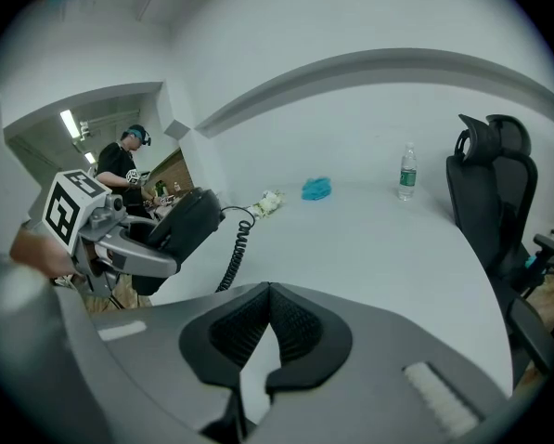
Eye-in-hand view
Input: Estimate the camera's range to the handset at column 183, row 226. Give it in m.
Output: 0.138 m
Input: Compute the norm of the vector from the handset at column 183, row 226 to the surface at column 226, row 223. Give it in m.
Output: 0.521 m
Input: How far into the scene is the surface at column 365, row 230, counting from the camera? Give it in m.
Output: 0.381 m
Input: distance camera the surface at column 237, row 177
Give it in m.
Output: 1.375 m
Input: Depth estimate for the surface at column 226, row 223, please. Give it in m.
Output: 0.642 m
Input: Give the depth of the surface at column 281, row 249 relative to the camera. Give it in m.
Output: 0.404 m
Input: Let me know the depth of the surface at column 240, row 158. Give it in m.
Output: 1.231 m
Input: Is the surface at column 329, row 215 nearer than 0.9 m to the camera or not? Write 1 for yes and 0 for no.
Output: 1
